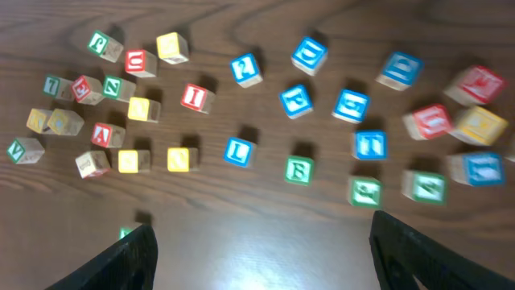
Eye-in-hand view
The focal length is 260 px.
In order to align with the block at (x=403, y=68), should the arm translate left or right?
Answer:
Right
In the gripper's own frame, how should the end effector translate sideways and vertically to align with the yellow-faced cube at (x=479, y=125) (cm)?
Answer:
Right by 23.2 cm, then down by 2.3 cm
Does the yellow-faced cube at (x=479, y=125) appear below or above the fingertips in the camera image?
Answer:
Above
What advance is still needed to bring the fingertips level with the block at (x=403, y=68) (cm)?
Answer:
Around 22.2 cm
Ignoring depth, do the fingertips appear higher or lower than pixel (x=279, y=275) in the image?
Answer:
Higher
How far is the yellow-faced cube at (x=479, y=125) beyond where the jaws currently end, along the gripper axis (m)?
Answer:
Around 0.182 m
